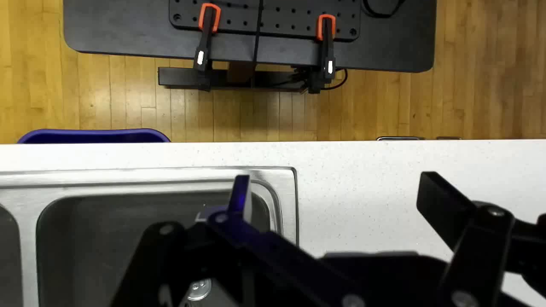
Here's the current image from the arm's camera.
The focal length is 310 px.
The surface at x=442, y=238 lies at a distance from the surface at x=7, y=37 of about 1675 mm.
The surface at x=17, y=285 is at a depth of 478 mm.
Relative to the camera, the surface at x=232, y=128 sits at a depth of 1450 mm.
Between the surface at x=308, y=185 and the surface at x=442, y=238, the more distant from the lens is the surface at x=308, y=185.
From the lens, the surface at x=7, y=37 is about 1253 mm away.
